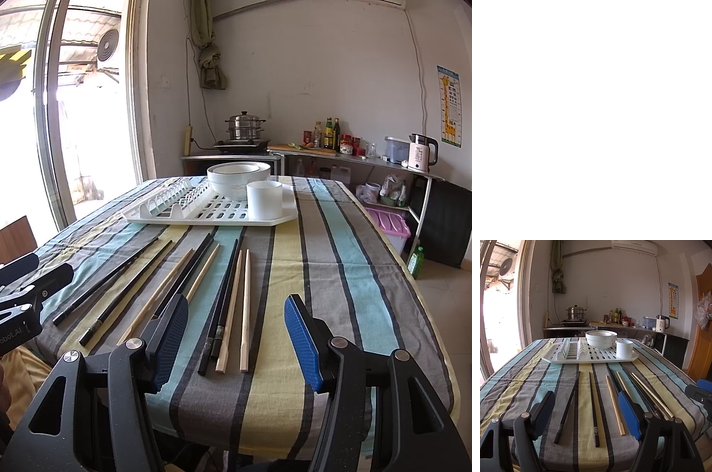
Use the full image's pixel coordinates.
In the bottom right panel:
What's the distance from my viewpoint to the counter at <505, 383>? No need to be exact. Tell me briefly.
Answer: The depth is 25 cm.
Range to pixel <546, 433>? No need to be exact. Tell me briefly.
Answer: Close to 14 cm.
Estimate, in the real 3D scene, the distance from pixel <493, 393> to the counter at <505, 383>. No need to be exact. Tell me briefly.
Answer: I'd say 6 cm.
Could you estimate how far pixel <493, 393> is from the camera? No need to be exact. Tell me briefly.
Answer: Pixel <493, 393> sits about 19 cm away.
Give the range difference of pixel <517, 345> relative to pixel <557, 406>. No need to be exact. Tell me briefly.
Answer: By about 100 cm.
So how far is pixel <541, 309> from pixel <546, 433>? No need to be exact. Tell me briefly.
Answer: Around 154 cm.
